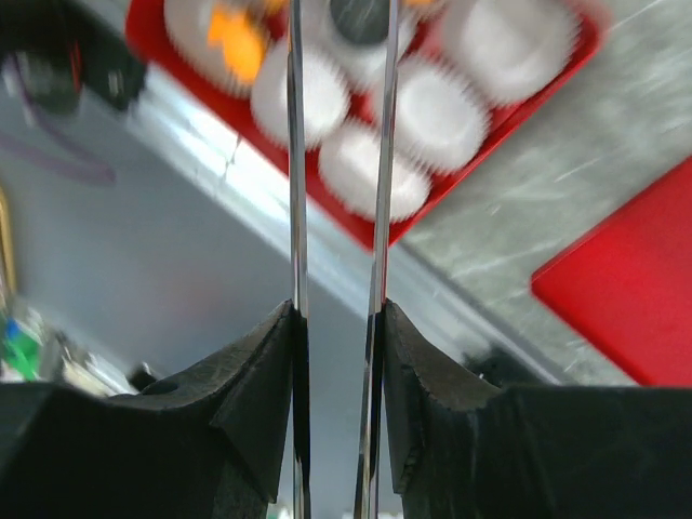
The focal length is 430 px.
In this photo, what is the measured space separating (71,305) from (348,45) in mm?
560

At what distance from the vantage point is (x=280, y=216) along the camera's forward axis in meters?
0.41

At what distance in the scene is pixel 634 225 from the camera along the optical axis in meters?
0.30

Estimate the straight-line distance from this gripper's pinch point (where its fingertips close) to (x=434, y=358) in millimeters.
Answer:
62

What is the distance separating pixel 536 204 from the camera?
324 mm

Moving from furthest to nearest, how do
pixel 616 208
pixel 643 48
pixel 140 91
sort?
pixel 140 91 → pixel 616 208 → pixel 643 48

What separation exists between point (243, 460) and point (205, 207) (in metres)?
0.39

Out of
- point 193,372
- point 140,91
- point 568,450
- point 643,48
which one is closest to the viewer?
point 568,450

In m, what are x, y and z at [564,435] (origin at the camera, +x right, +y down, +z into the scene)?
(0.016, 0.013, 0.031)

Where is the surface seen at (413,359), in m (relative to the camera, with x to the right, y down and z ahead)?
(0.013, 0.022, 0.091)

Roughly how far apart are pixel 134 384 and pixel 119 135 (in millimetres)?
398

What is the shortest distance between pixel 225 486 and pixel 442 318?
13.96 inches

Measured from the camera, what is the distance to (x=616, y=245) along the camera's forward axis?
31.7 centimetres

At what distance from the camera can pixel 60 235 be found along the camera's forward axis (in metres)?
0.54

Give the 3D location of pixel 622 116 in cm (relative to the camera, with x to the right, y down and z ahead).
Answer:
(17.7, -9.3, 27.7)

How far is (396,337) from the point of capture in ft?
0.34

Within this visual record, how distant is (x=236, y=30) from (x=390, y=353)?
12.13 inches

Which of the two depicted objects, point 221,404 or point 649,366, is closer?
point 221,404

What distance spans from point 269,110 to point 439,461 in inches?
12.93

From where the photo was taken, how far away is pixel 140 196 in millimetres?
456

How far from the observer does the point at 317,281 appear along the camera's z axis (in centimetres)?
43.4

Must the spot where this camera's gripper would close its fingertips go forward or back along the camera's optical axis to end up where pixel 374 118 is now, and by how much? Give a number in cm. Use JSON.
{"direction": "forward", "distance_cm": 16.9}

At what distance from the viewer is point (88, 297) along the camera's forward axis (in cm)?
58.9

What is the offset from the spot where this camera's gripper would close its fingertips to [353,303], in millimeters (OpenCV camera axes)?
(4, 28, 283)

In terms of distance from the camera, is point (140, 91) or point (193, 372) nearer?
point (193, 372)

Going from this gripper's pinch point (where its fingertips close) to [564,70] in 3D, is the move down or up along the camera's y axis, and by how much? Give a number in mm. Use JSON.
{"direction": "up", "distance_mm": 128}

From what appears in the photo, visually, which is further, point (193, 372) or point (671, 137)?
point (671, 137)
